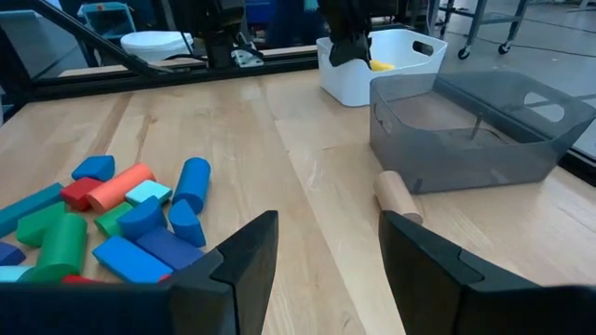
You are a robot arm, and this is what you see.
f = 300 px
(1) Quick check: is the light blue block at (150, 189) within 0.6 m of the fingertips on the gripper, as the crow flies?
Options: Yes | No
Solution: Yes
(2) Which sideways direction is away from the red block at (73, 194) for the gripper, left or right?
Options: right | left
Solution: right
